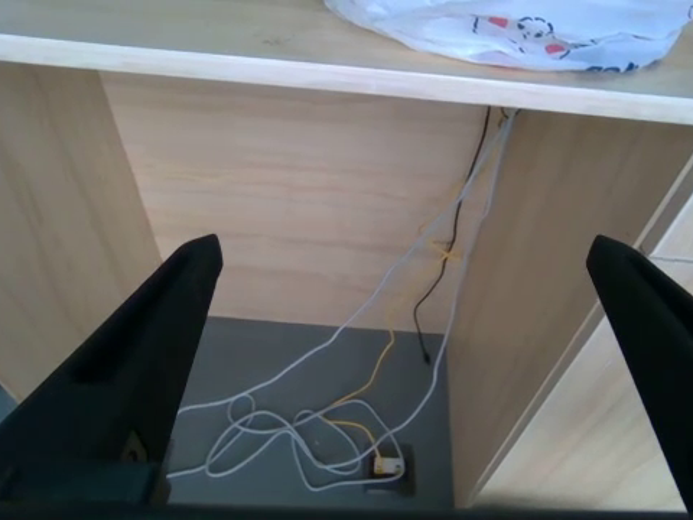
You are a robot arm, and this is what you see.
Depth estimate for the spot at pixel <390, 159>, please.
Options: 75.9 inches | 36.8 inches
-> 36.8 inches
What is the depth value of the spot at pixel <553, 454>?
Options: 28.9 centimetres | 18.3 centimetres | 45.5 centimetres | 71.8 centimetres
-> 71.8 centimetres
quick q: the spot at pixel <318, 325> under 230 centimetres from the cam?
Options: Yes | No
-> Yes
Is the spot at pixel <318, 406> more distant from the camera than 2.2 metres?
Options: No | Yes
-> No
